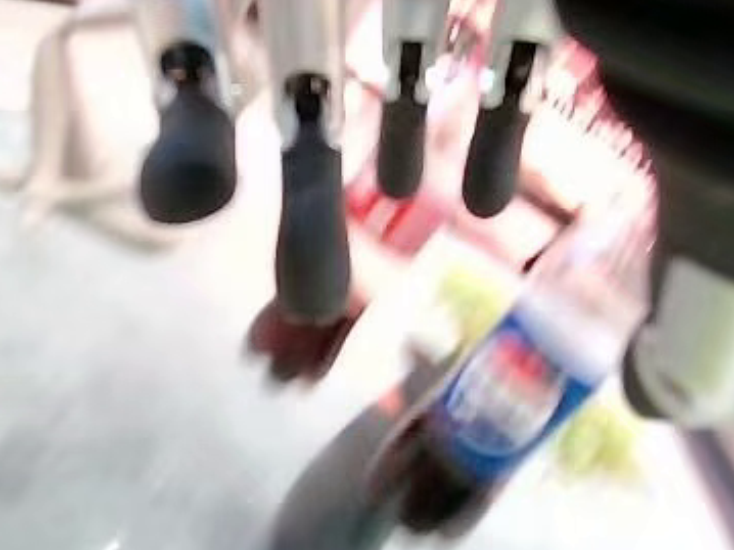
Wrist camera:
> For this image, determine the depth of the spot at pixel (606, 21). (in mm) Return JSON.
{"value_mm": 64}
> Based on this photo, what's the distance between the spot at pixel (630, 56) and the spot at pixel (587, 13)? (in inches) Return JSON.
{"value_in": 0.3}
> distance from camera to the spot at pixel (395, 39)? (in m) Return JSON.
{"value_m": 0.128}
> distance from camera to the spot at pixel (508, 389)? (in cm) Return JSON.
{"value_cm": 29.2}
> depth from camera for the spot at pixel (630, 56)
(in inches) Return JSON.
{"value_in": 2.5}
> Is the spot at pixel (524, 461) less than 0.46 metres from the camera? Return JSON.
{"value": true}
